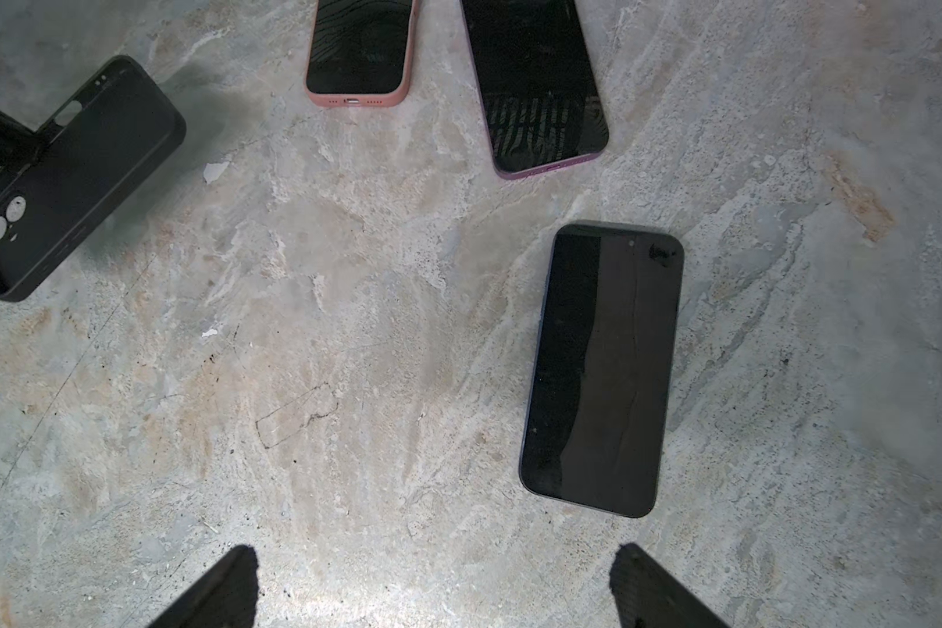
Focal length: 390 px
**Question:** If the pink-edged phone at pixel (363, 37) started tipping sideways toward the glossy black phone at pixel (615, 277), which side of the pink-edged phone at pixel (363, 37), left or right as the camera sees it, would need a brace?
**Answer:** right

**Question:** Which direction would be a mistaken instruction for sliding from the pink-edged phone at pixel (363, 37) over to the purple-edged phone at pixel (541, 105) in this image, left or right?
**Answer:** left

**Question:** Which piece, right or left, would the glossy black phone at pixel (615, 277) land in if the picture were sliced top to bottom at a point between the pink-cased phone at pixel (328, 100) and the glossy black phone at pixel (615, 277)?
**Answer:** right

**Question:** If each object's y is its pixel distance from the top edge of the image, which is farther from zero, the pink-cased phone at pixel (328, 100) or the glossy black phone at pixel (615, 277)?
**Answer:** the glossy black phone

